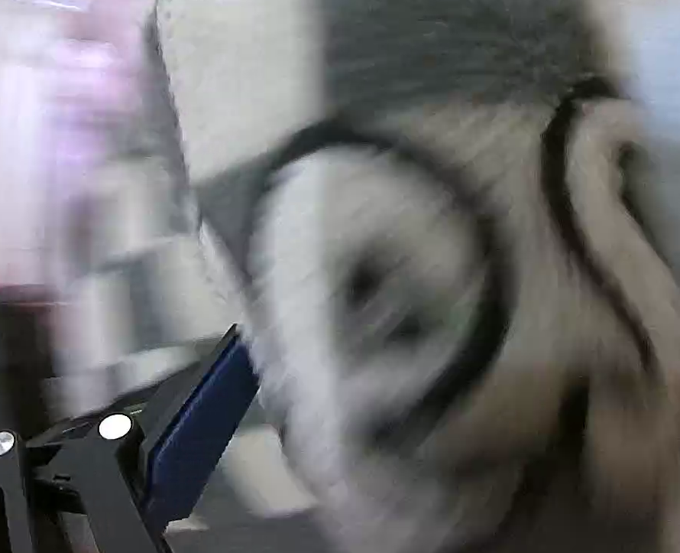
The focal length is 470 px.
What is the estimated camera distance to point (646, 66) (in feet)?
0.576

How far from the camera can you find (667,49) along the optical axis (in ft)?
0.535

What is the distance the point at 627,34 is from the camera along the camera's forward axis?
17.9 cm

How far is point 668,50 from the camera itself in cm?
16.3
